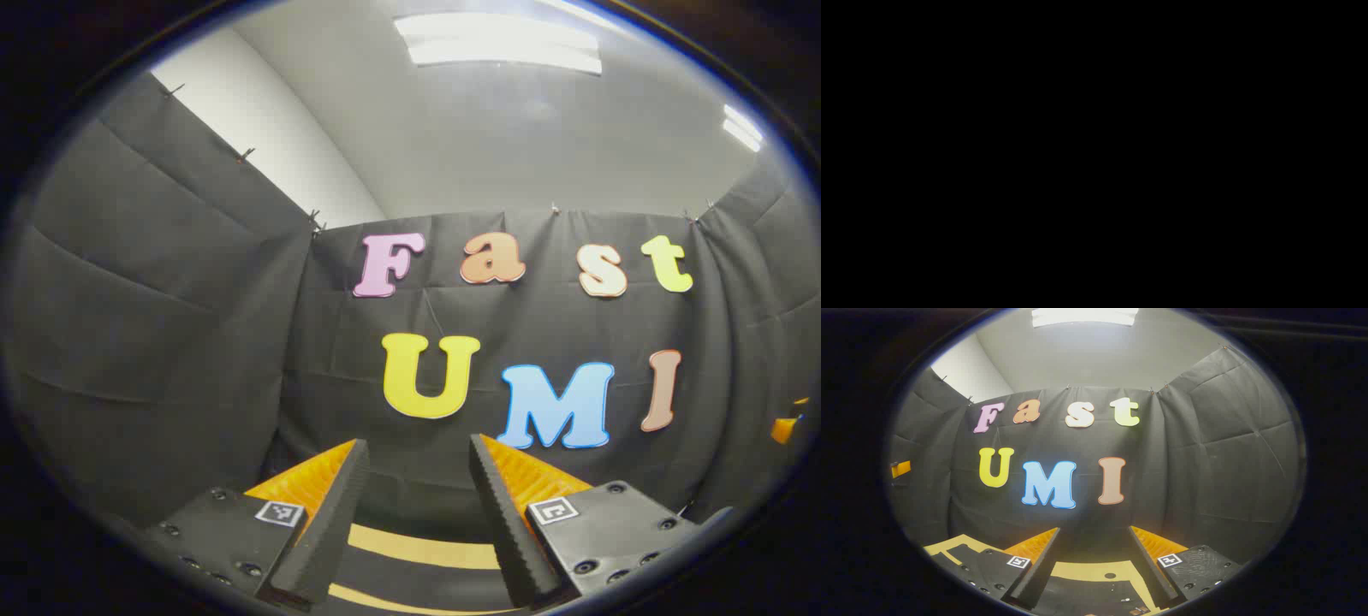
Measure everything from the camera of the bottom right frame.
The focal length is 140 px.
How far is the spot at pixel (1004, 451) from where the picture was taken? Measure in inches. Answer in JSON. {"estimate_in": 29.7}
How far apart, point to point, are the spot at pixel (1004, 547) and the spot at pixel (1004, 451)? Measure in inches. Answer in JSON. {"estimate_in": 30.4}
Quick one: depth of the spot at pixel (1004, 547)? Measure in inches. Answer in JSON. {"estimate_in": 25.1}
